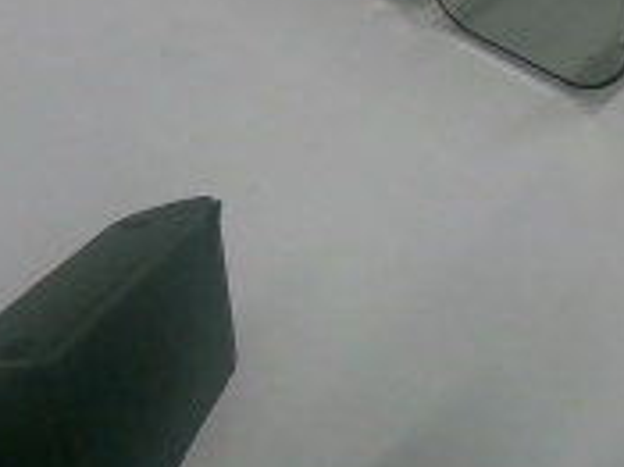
> If I'm looking through this camera, how far away is the spot at pixel (x=408, y=83)? Give it in mm. Return JSON.
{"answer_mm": 186}
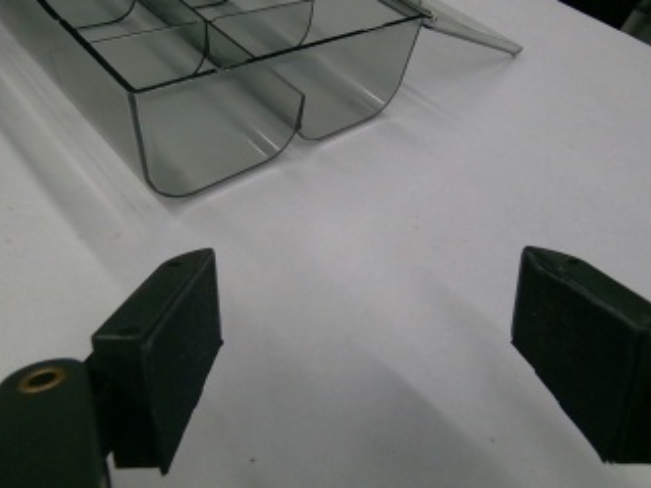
> If I'm looking through this camera, how far away is the spot at pixel (x=182, y=135)? Give it in mm. Return JSON.
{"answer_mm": 129}
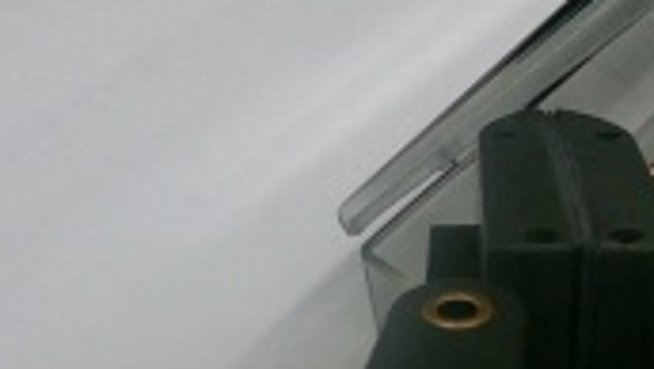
> If I'm looking through this camera, how far away is the spot at pixel (x=153, y=233)? Give it in mm. Return JSON.
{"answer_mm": 229}
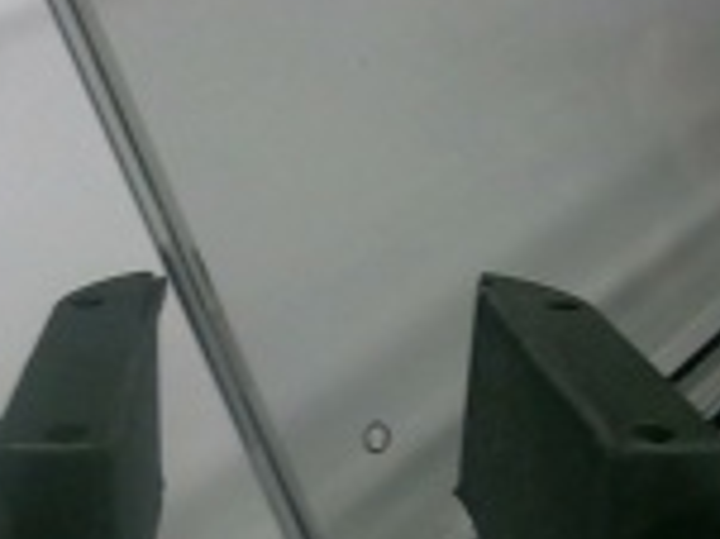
> If I'm looking through this camera, how far away is the spot at pixel (x=665, y=517)? Give it in mm. Return JSON.
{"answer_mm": 77}
